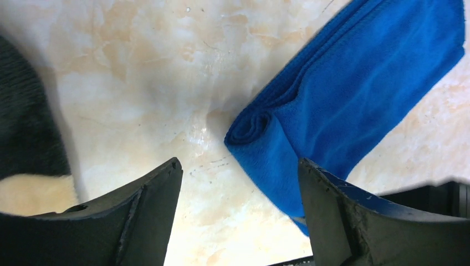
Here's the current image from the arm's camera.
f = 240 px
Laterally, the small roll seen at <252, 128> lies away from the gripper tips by one centimetre to the right.
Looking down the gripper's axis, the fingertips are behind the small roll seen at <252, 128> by four centimetres.
